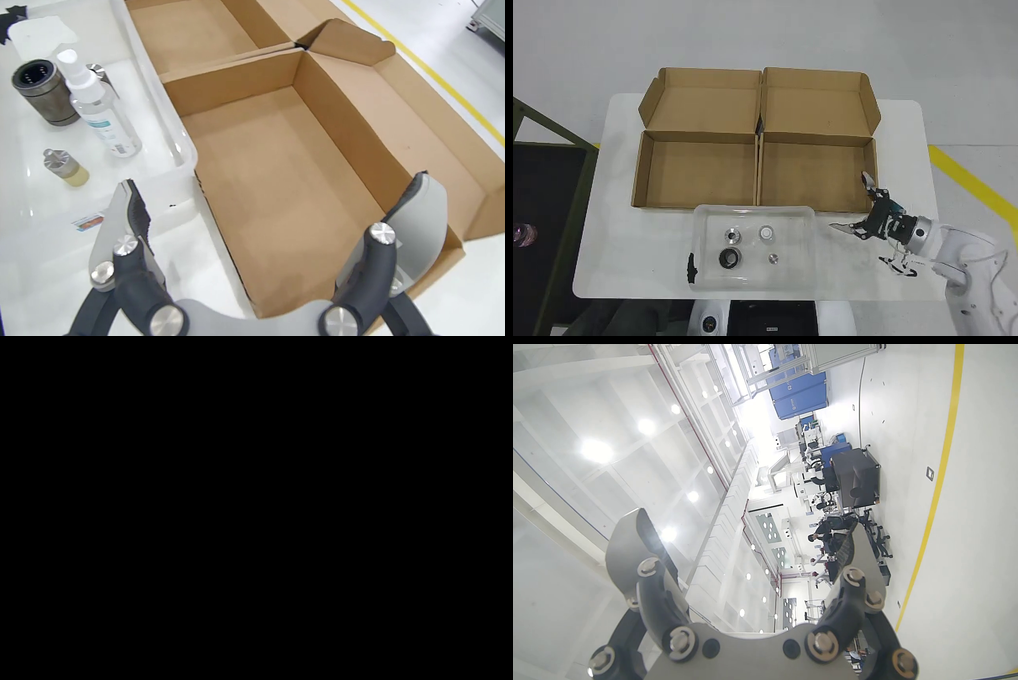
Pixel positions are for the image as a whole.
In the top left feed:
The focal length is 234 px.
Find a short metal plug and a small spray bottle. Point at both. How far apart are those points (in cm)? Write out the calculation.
Short metal plug: at (66, 165), depth ≈ 24.5 cm
Small spray bottle: at (99, 111), depth ≈ 22.5 cm
Difference in the image plane ≈ 7.5 cm
Depth difference = 24.5 - 22.5 = 2.0 cm
Straight-line distance = sqrt(difference in the image plane^2 + depth difference^2) = sqrt(7.5^2 + 2.0^2) = 7.8 cm
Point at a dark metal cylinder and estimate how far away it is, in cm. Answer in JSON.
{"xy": [41, 91], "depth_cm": 25.9}
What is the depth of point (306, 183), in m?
0.319
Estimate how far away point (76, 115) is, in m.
0.314
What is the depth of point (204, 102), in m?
0.338
